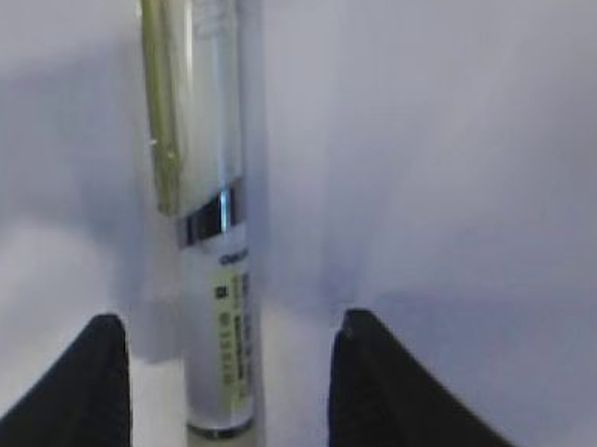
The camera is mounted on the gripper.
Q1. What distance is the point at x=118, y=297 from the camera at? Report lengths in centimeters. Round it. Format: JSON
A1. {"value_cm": 13}

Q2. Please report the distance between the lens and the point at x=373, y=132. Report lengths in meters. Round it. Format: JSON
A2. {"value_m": 0.13}

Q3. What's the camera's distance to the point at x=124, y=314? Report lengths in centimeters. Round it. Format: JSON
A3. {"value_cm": 13}

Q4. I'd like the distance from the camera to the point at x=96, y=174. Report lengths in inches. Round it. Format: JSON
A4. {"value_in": 5}

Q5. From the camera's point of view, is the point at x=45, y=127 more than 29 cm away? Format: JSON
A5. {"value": false}

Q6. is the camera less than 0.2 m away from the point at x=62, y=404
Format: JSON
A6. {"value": true}

